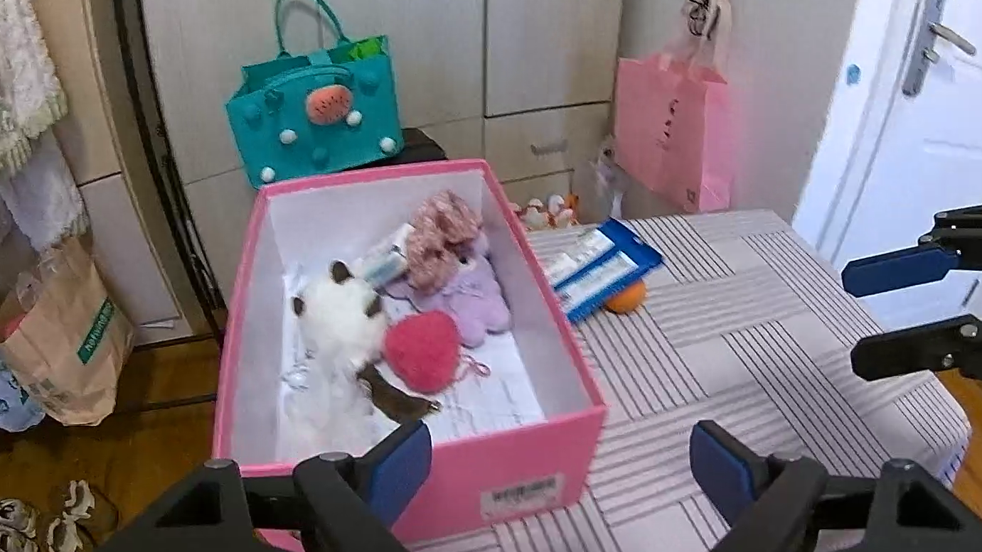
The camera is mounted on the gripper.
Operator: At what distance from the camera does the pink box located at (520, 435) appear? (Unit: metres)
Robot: Approx. 0.256 metres
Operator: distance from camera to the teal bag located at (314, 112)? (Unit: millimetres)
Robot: Approx. 778 millimetres
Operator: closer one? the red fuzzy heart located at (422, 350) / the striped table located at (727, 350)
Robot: The red fuzzy heart
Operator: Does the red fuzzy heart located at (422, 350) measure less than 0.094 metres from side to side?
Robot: Yes
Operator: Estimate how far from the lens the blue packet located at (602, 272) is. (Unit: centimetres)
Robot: Approx. 46.5 centimetres
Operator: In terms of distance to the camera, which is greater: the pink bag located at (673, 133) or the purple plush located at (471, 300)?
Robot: The pink bag
